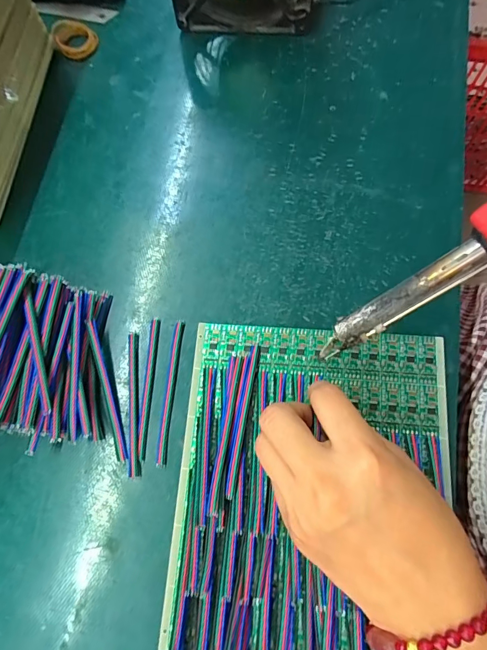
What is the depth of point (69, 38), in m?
0.34
